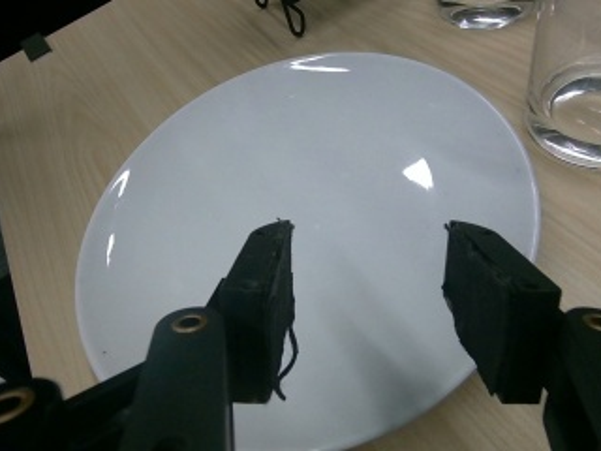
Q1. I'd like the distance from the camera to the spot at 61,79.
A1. 349 mm

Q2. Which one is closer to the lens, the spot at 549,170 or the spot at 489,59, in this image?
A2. The spot at 549,170

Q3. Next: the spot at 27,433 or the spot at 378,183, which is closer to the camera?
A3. The spot at 27,433

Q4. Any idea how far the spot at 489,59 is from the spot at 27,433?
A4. 256 mm

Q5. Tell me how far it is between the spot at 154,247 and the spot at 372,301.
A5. 110 mm

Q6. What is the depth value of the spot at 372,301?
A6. 162 mm

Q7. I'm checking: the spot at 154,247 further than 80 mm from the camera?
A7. Yes

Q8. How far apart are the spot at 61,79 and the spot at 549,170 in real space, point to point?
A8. 366 mm

